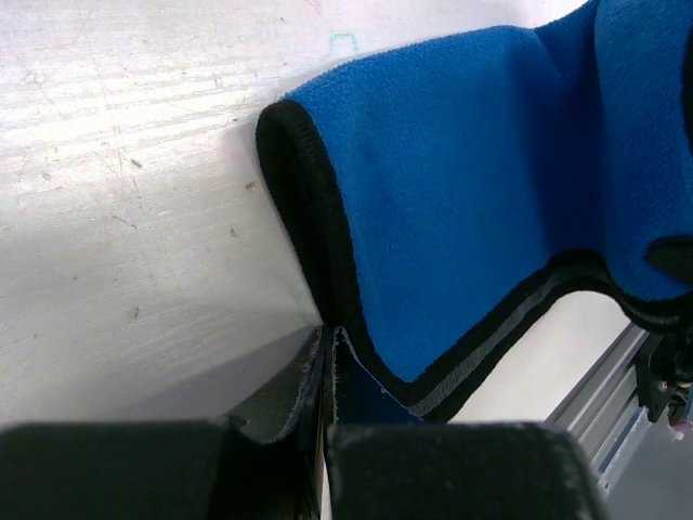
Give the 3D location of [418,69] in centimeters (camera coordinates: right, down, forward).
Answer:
(2.5, -7.5, 16.2)

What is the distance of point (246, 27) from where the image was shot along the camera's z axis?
128 millimetres

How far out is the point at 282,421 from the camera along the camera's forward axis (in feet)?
0.236

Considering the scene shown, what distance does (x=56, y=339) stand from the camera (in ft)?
0.338

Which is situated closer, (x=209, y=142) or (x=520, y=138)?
(x=209, y=142)

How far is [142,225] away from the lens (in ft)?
0.373

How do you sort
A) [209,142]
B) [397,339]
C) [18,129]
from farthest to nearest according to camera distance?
[397,339]
[209,142]
[18,129]

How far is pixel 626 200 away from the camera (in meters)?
0.167

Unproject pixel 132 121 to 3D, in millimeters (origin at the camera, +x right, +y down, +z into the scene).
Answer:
(-58, -37, 111)

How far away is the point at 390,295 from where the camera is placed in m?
0.162

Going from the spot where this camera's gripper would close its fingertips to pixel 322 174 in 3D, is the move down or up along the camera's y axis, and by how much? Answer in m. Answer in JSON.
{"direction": "up", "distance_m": 0.052}

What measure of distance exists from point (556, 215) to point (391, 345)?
0.124 metres

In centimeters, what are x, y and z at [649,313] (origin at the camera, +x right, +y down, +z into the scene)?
(12.6, 2.1, 17.8)

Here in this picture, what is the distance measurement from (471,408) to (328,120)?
158 millimetres

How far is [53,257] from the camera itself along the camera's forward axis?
0.334 feet

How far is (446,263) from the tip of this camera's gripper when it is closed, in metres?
0.063

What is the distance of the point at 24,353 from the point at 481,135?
0.588ft

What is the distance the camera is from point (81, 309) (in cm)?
10.6

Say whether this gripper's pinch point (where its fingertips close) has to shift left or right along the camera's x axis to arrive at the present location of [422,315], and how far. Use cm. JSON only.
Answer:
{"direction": "right", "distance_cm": 3.7}

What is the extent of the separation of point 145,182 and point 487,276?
151 millimetres

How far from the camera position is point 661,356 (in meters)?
0.364

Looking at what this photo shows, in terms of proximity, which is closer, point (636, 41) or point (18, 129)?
point (18, 129)

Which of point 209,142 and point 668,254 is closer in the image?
point 209,142

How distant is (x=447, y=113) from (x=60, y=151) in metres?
0.136

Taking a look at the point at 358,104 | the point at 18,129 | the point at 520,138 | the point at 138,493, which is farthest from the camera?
the point at 520,138

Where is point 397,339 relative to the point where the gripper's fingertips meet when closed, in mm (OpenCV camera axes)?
(26, 6, 19)

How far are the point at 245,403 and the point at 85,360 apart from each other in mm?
53
